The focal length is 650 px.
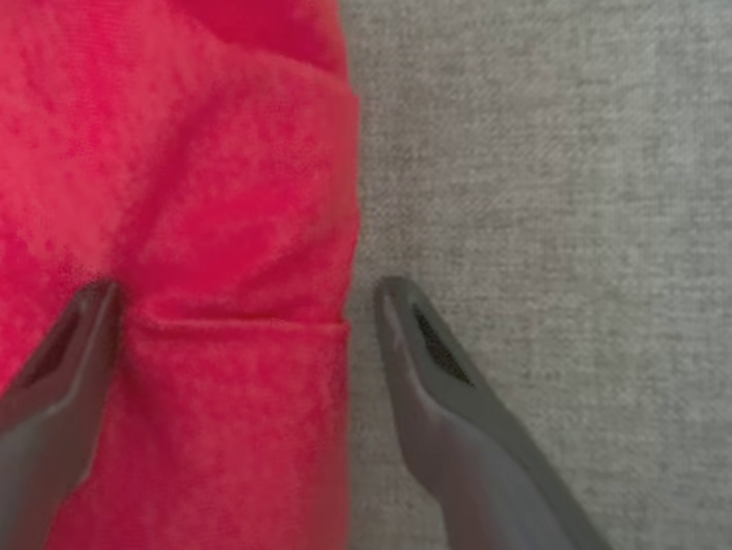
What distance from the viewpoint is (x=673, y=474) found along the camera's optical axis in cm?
9.7

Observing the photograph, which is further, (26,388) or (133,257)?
(133,257)

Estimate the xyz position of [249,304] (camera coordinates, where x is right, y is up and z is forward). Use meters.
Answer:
(-0.019, -0.005, 0.101)

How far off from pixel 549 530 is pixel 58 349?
0.068 meters

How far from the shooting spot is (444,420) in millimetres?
82

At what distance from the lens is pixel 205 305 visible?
0.101 metres

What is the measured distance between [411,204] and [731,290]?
45mm

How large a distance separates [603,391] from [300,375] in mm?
44

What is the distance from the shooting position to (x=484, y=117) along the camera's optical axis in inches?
3.92

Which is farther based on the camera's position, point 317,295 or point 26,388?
point 317,295

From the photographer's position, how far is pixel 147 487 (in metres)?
0.098

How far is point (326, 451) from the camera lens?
99mm

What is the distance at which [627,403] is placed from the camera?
9.8 centimetres

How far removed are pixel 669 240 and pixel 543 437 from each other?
0.033 metres

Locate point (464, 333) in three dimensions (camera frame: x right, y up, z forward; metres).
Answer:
(0.015, -0.009, 0.100)

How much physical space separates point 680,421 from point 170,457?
75mm

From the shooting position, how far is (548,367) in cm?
9.9

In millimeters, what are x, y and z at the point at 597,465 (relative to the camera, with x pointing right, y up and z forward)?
(33, -28, 99)

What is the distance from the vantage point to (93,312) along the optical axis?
95 mm
